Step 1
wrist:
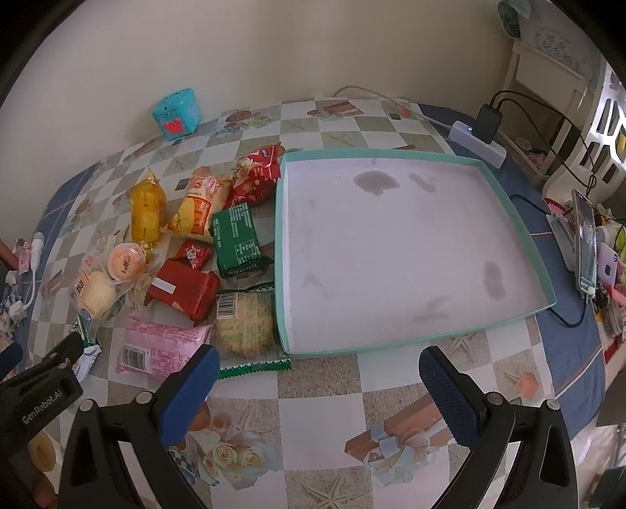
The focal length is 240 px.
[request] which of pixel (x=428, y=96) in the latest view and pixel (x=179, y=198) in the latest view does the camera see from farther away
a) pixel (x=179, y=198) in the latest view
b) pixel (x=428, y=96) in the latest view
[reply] b) pixel (x=428, y=96) in the latest view
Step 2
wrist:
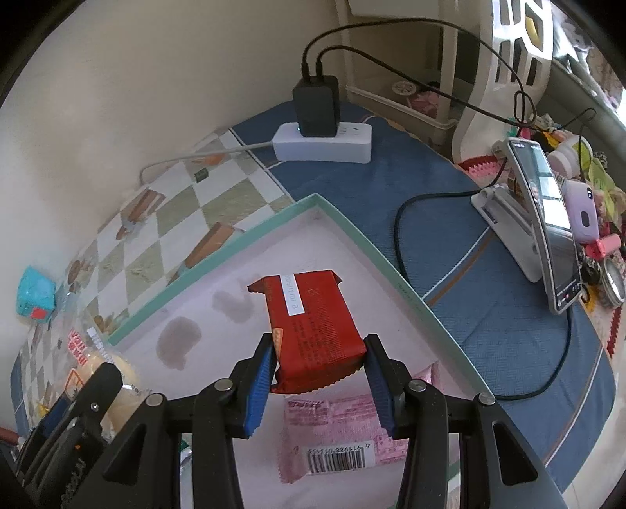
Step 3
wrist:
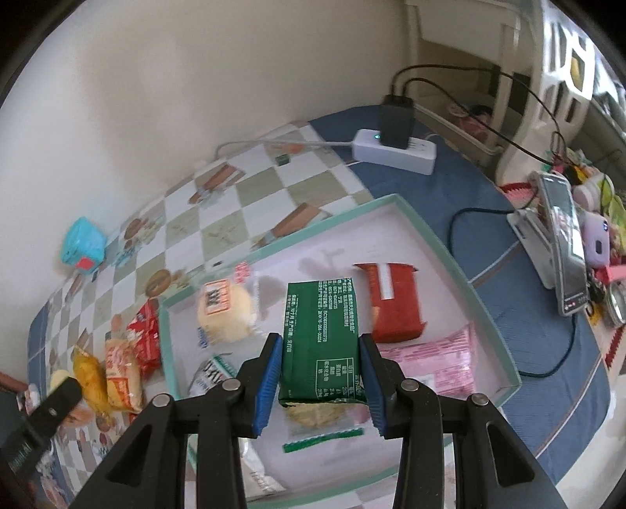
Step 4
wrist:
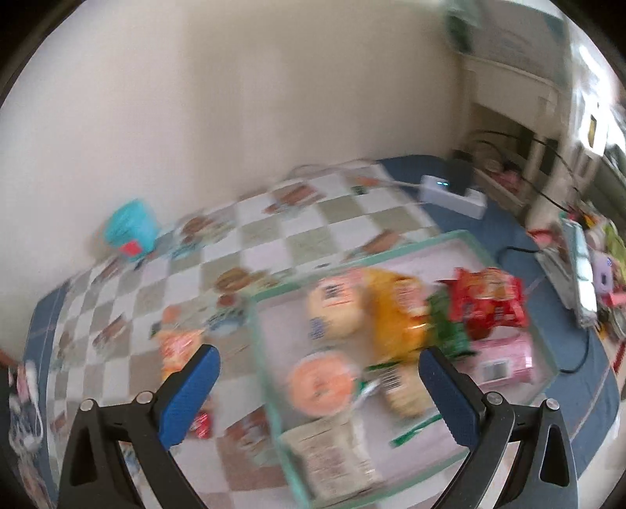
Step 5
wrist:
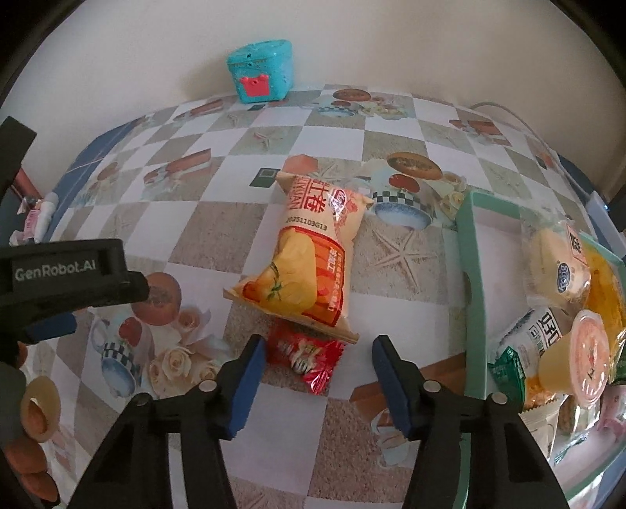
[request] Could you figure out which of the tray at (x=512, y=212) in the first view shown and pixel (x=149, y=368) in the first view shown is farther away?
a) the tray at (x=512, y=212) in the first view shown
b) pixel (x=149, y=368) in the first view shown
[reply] a) the tray at (x=512, y=212) in the first view shown
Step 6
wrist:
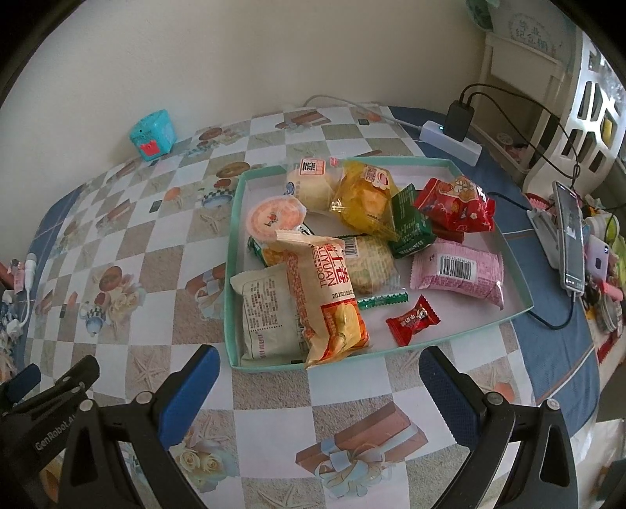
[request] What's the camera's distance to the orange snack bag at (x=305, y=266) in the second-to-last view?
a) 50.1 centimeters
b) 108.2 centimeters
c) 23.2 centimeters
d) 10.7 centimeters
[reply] d) 10.7 centimeters
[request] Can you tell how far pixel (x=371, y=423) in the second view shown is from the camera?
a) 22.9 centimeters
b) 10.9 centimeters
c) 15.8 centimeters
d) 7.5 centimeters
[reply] b) 10.9 centimeters
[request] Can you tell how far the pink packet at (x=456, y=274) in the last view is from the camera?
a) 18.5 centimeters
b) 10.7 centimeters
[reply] a) 18.5 centimeters
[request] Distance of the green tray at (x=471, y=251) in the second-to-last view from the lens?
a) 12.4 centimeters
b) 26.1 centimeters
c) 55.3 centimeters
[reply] a) 12.4 centimeters
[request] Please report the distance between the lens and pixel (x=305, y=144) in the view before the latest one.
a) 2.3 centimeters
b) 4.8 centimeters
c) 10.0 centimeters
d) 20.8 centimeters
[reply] d) 20.8 centimeters
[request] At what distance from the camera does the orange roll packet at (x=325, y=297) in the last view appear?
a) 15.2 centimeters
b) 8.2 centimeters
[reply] a) 15.2 centimeters
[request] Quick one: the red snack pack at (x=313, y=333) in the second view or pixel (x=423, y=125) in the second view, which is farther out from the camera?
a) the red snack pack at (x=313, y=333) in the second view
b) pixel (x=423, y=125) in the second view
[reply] b) pixel (x=423, y=125) in the second view
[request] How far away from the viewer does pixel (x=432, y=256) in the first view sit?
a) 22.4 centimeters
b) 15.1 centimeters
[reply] a) 22.4 centimeters
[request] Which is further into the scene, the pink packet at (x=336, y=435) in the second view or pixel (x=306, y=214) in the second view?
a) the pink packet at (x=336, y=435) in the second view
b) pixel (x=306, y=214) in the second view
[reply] b) pixel (x=306, y=214) in the second view
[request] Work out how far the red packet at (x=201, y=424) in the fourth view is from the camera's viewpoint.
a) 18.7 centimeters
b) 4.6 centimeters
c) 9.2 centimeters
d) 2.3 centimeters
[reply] a) 18.7 centimeters
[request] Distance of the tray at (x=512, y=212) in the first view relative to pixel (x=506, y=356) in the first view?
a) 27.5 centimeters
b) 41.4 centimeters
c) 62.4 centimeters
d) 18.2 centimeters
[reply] d) 18.2 centimeters
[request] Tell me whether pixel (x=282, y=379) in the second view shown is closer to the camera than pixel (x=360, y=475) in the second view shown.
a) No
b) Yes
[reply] b) Yes
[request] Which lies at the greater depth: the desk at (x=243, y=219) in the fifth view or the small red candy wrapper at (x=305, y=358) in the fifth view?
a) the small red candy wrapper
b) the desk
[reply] b) the desk
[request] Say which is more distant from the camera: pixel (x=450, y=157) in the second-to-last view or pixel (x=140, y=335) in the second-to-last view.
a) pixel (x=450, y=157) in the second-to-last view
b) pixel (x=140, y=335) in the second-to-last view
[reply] a) pixel (x=450, y=157) in the second-to-last view
